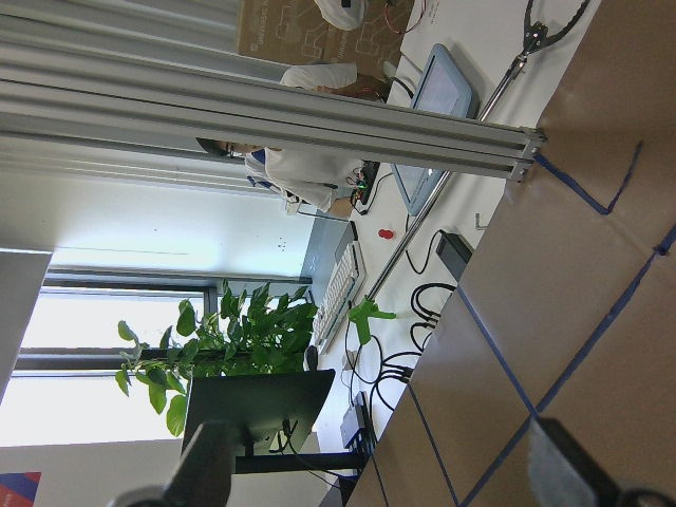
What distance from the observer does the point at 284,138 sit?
0.52 metres

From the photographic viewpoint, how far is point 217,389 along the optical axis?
104.0cm

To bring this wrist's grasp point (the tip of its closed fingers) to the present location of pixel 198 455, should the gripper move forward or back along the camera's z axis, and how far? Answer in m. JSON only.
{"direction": "back", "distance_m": 0.037}

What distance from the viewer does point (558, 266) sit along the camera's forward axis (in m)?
0.58

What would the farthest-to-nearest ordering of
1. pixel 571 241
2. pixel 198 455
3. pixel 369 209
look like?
1. pixel 369 209
2. pixel 571 241
3. pixel 198 455

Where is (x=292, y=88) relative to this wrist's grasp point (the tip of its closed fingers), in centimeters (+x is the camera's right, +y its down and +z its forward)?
(-6.2, -23.0, 35.2)

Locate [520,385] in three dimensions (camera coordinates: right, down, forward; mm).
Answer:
(231, 169, 630)

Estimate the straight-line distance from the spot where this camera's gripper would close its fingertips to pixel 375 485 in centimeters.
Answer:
96.7

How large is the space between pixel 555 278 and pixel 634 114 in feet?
0.64

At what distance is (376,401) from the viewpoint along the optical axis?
1181mm

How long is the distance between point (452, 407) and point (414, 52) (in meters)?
0.80

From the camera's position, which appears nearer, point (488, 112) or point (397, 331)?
point (488, 112)

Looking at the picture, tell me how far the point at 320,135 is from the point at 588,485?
46.5 cm

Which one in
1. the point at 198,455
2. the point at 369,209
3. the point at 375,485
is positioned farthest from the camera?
the point at 369,209

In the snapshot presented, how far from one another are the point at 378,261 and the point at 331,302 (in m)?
0.33

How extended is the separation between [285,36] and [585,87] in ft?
8.26

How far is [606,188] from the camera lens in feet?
1.71

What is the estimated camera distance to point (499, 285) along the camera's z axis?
2.231 ft

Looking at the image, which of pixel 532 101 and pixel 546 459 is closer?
pixel 546 459

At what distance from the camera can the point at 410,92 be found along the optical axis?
1128 millimetres

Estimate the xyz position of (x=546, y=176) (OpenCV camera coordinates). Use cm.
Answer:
(25.4, -9.4, 60.5)

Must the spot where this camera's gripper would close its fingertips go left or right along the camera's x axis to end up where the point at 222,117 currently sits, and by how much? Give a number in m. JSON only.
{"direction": "left", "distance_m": 0.131}

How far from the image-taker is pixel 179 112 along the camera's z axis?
19.09 inches

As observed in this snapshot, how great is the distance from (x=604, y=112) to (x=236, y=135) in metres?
0.40

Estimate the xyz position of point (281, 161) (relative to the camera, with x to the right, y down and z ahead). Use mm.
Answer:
(-200, -315, 1672)

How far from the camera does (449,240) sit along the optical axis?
900 mm

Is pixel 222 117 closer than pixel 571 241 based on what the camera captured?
Yes
